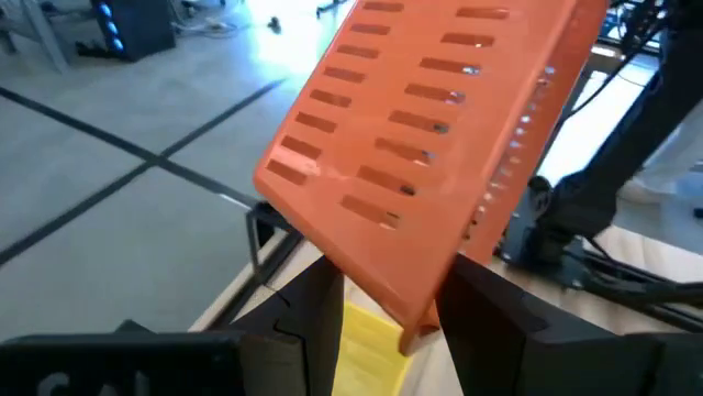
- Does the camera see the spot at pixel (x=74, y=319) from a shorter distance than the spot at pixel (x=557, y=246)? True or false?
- False
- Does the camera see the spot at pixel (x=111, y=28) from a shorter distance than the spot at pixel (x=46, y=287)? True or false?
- False
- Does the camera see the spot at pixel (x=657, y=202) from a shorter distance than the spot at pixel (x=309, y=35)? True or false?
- True
